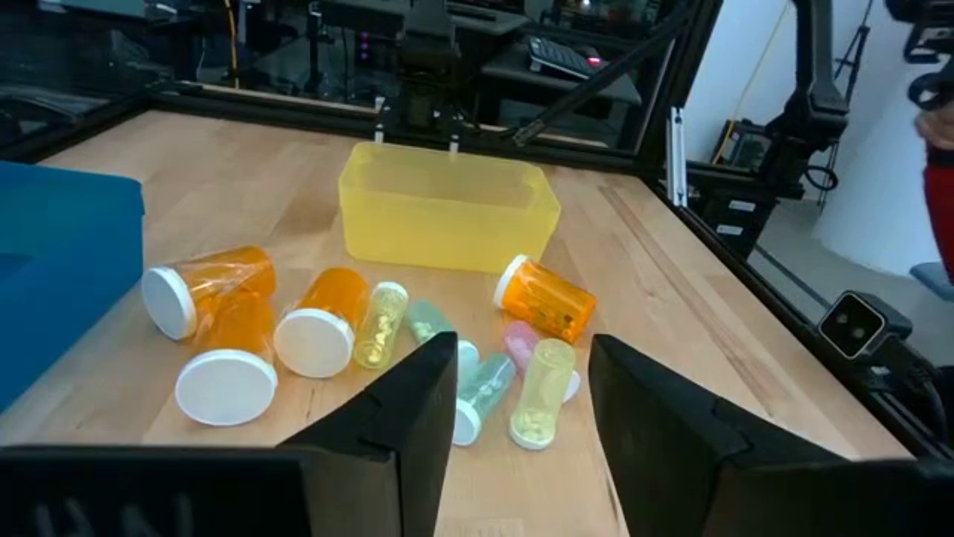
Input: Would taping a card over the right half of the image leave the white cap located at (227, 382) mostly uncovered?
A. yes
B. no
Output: A. yes
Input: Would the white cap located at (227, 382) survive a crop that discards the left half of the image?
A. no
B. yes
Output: A. no
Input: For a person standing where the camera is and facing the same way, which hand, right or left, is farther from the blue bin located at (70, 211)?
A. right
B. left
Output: A. right
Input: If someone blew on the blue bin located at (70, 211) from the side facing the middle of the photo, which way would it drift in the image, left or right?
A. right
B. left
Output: B. left
